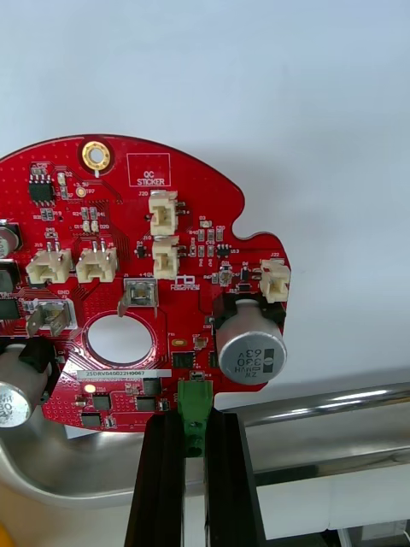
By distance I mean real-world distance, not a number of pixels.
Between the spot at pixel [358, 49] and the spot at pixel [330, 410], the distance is 0.16 m.
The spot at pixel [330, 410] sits 0.17 m from the camera.
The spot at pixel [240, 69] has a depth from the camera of 0.11 m.
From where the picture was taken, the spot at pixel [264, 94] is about 0.11 m away.
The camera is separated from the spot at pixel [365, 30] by 0.11 m.
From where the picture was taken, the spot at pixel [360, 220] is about 0.14 m away.
